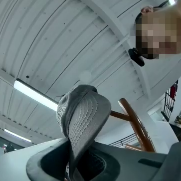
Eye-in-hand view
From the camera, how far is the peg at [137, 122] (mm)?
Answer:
223 mm
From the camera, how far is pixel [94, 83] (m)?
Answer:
1.595 m
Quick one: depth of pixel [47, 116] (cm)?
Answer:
183.3 cm
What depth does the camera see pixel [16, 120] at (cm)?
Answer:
169.4 cm
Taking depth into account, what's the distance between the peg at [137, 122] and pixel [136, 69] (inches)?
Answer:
66.8 in
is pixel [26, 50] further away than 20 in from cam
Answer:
yes
